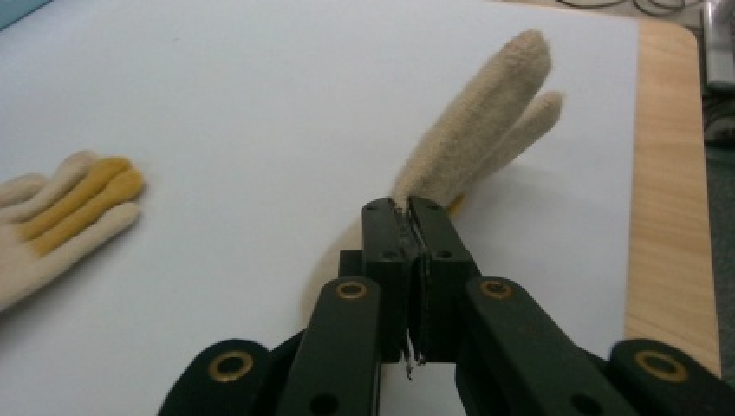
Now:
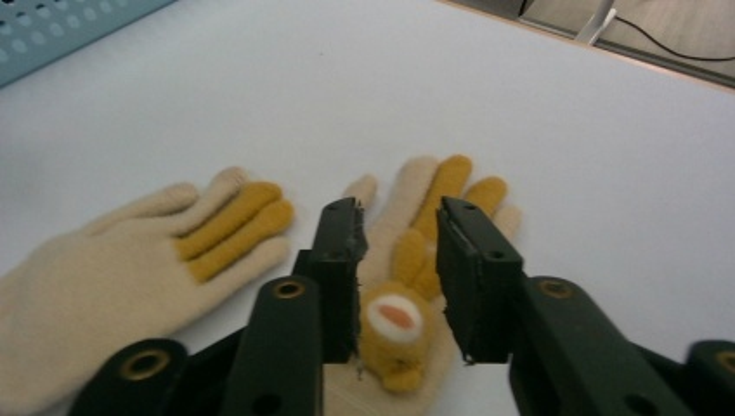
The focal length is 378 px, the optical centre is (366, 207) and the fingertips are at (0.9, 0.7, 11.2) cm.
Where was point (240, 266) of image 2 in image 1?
[84, 233]
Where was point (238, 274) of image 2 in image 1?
[82, 241]
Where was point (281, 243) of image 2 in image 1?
[130, 208]
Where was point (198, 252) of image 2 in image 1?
[41, 230]
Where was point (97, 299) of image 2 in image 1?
out of view
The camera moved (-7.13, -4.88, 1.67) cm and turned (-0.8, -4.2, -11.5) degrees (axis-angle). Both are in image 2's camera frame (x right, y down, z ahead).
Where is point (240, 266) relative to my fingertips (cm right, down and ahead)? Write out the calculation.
In image 1: (84, 233)
Lens distortion: small
Without the rotation = (84, 233) rotated by (0.8, 4.2, 11.5) degrees = (126, 175)
Disparity in x = 126 - 240 = -114 px
Pixels from centre = 126 - 366 = -240 px
Depth = (focal length × move right - pixels from centre × move ahead) / disparity = (378 × (-7.13) - (-240) × 1.67) / (-114) = (-2695.14 - (-400.8)) / (-114) = -2294.34 / (-114) = 20.1 cm
Right of the camera = (x - centre x) × depth / focal length = (240 - 366) × 20.1 / 378 = -6.7 cm
Down from the camera = (y - centre y) × depth / focal length = (266 - 207) × 20.1 / 378 = 3.1 cm
From the fingertips = (right, down, depth) - fingertips = (-6.7, 3.1, 20.1) - (0.9, 0.7, 11.2) = (-7.6, 2.4, 8.9) cm
Would closing now pinch that exact spot? no
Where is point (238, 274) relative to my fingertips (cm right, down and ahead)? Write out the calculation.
In image 1: (82, 241)
Lens distortion: small
Without the rotation = (82, 241) rotated by (0.8, 4.2, 11.5) degrees = (123, 182)
Disparity in x = 123 - 238 = -115 px
Pixels from centre = 123 - 366 = -243 px
Depth = (focal length × move right - pixels from centre × move ahead) / disparity = (378 × (-7.13) - (-243) × 1.67) / (-115) = (-2695.14 - (-405.81)) / (-115) = -2289.33 / (-115) = 19.9 cm
Right of the camera = (x - centre x) × depth / focal length = (238 - 366) × 19.9 / 378 = -6.7 cm
Down from the camera = (y - centre y) × depth / focal length = (274 - 207) × 19.9 / 378 = 3.5 cm
From the fingertips = (right, down, depth) - fingertips = (-6.7, 3.5, 19.9) - (0.9, 0.7, 11.2) = (-7.6, 2.8, 8.7) cm
Would closing now pinch that exact spot? no
